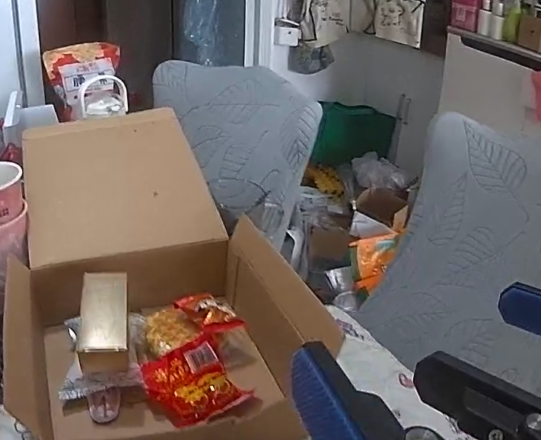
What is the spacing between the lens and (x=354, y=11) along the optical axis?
2293mm

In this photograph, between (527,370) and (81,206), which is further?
(527,370)

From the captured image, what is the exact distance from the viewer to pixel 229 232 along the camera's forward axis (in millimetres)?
572

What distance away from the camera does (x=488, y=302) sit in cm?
71.2

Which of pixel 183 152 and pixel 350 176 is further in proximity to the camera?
pixel 350 176

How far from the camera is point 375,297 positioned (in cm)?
85.8

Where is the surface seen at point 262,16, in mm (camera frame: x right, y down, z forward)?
(2, -900, 1958)

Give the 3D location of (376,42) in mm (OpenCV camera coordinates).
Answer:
(598, -908, 2304)

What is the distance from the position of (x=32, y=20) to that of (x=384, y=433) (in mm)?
1078

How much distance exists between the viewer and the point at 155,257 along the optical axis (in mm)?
517

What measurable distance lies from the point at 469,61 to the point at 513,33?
0.220 meters

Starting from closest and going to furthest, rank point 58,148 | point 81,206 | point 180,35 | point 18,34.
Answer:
point 81,206 → point 58,148 → point 18,34 → point 180,35

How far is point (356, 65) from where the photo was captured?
2.430 m

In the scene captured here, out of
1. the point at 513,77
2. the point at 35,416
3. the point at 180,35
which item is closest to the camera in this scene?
the point at 35,416

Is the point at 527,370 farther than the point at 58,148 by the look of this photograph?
Yes

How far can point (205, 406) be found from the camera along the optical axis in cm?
39.9

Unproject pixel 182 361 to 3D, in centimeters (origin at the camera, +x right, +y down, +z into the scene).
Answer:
(-8.0, 13.7, 43.2)

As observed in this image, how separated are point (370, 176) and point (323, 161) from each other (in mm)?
383

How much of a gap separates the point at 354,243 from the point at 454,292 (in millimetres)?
872

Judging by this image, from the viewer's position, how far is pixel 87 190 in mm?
542

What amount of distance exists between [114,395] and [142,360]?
0.052 metres

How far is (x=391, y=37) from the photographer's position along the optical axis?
2410 millimetres

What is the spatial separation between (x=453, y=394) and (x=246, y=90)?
0.806 metres
